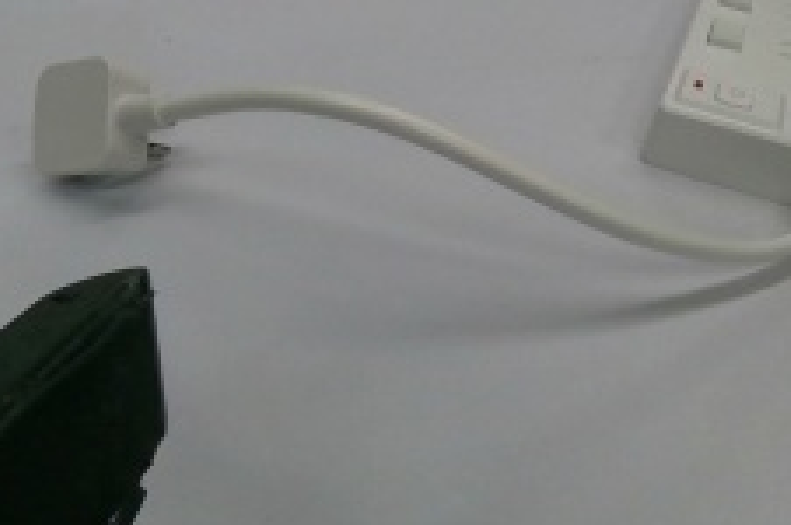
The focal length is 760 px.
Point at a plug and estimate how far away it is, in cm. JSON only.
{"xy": [92, 103], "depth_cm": 23.5}
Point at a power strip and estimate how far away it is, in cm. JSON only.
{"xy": [778, 120], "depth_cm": 27.1}
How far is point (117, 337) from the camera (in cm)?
7.8
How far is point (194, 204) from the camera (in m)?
0.252
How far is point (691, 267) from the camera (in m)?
0.246
